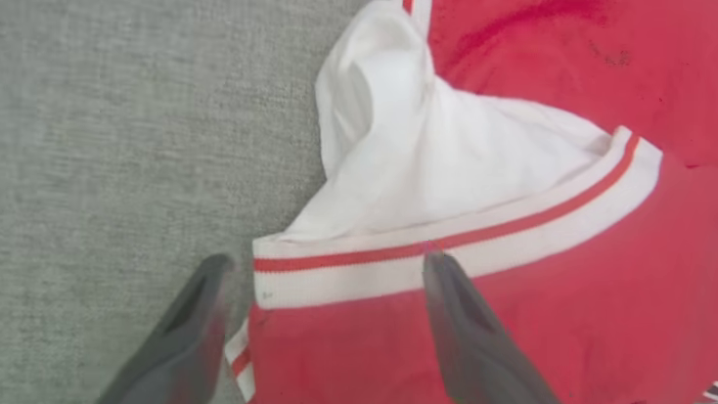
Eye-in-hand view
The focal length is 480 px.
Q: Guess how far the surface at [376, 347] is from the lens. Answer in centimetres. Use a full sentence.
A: The camera is separated from the surface at [376, 347] by 13.7 centimetres.
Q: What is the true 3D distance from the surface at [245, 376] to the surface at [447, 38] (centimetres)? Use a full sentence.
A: The surface at [245, 376] and the surface at [447, 38] sit about 12.8 centimetres from each other.
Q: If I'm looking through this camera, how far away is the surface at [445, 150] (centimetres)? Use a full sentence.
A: From the lens, the surface at [445, 150] is about 14.2 centimetres away.
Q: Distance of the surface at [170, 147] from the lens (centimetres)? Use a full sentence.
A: From where the picture was taken, the surface at [170, 147] is about 13.9 centimetres away.
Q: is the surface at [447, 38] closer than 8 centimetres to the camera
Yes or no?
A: No.
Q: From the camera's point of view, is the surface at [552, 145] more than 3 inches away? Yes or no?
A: Yes.
